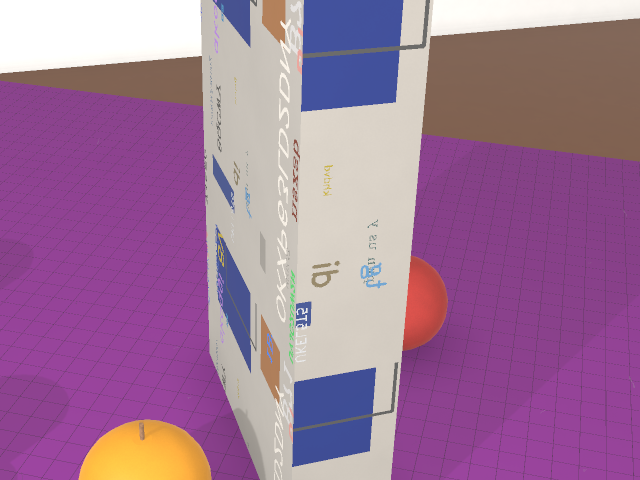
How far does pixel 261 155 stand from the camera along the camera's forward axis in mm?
503

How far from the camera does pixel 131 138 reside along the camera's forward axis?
40.51 inches

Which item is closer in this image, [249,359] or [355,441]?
[355,441]

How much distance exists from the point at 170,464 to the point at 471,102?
9.154 ft

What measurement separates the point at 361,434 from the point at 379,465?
27 millimetres

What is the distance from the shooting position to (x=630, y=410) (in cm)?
67.9

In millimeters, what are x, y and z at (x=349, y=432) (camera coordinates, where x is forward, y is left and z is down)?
(529, -15, 100)

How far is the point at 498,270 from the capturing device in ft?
2.721

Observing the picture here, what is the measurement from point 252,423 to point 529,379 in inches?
8.22

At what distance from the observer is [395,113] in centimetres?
44.4

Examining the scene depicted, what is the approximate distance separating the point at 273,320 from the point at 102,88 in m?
2.815

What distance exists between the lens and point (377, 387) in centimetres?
52.0

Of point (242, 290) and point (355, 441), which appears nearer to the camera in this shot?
point (355, 441)

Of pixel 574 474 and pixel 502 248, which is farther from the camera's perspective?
pixel 502 248

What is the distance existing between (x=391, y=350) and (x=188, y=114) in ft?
2.072

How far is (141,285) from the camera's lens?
793mm

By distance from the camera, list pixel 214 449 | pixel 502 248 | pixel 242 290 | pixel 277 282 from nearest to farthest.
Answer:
pixel 277 282 → pixel 242 290 → pixel 214 449 → pixel 502 248

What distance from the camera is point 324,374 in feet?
1.654

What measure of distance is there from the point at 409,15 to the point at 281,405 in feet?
0.714

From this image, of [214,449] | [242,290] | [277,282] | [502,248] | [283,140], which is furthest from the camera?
[502,248]

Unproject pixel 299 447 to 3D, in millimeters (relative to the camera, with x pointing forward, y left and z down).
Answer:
(523, 10, 106)

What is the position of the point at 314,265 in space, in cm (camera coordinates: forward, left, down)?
(47.0, 0.3, 1.2)

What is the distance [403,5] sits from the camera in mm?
420
